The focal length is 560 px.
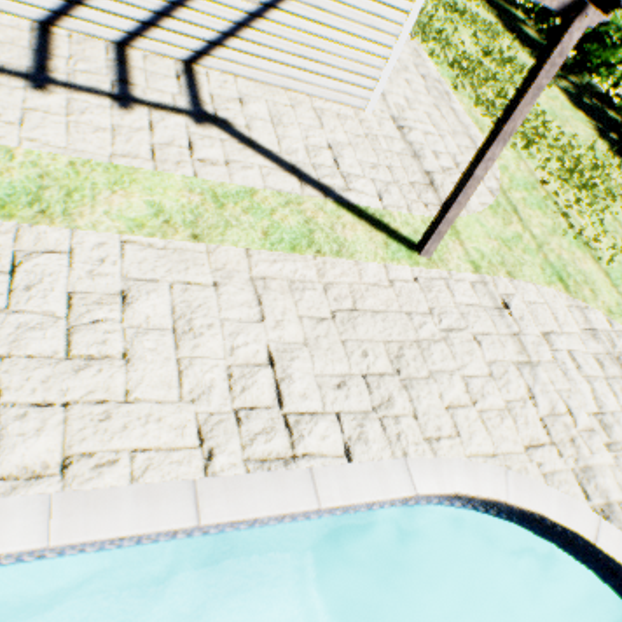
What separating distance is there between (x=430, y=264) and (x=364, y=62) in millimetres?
3405

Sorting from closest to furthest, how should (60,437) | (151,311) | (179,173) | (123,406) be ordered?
1. (60,437)
2. (123,406)
3. (151,311)
4. (179,173)

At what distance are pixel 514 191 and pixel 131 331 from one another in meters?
6.68

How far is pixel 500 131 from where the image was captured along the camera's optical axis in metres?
5.38

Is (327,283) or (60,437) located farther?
(327,283)

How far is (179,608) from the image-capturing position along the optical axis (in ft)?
17.5

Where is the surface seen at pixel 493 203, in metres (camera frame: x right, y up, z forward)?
(2.80, 1.63, 8.22)

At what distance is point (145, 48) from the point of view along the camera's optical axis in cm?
734

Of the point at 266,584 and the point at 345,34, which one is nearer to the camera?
the point at 266,584

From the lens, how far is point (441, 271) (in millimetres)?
6529

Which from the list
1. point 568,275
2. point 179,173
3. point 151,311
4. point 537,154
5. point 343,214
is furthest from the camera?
point 537,154

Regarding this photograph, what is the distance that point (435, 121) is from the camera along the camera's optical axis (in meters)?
9.42

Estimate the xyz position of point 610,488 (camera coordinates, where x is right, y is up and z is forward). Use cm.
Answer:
(295, -174, 513)

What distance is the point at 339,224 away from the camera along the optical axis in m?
6.44

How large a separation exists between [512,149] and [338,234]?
5.43m

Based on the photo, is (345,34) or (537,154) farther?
(537,154)

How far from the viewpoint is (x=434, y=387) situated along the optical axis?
5223 mm

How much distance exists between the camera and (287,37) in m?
7.54

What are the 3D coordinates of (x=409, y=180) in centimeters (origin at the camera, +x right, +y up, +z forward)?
(142, 182, 770)

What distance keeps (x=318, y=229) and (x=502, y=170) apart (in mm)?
4538

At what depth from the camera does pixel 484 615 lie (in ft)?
19.7

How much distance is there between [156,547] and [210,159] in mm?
4060

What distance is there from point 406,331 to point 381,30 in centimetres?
458
